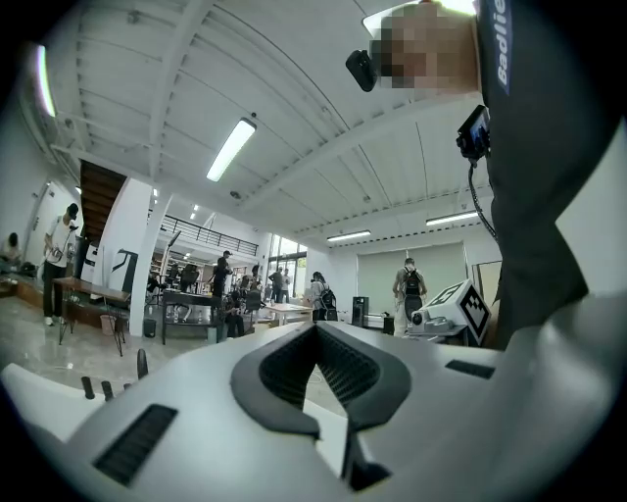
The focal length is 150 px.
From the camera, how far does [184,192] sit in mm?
2279

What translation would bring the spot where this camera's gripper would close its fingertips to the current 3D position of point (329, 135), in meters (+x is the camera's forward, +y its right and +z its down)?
(1.423, 0.186, -1.448)

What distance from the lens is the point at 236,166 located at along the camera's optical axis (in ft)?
6.68

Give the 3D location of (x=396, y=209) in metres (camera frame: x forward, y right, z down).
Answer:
(2.782, 1.711, -0.850)

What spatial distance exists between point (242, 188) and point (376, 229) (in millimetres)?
3562

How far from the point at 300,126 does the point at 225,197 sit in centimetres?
231.3

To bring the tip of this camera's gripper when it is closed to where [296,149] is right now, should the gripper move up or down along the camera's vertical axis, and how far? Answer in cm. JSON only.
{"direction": "up", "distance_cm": 140.9}

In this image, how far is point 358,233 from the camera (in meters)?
3.51

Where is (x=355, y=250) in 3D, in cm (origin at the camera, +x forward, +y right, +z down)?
(521.0, 149.0, 1.0)

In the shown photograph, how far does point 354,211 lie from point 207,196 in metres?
3.23

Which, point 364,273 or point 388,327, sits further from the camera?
point 364,273

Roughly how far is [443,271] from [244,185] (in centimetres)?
562.3

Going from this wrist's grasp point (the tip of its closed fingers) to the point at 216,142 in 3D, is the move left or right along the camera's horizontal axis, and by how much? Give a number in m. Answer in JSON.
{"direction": "left", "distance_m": 1.376}

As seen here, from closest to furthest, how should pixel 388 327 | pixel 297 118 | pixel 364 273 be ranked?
pixel 297 118 < pixel 388 327 < pixel 364 273

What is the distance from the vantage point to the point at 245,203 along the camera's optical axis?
2.91m

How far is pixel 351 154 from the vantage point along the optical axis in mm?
1769

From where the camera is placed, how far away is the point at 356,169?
2.01 metres

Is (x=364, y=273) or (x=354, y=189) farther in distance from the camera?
(x=364, y=273)

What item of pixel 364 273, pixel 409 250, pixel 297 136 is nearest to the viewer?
pixel 297 136

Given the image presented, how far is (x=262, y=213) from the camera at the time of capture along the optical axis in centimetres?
352.9

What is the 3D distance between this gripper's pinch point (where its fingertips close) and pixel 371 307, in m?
5.27

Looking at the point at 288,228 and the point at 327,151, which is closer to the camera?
the point at 327,151

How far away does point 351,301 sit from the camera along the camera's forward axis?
4817 mm

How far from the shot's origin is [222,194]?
2766mm

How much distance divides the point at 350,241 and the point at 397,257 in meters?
1.69

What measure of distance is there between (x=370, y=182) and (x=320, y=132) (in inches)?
46.42

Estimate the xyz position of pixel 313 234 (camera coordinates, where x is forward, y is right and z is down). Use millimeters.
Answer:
(4169, -21, -438)
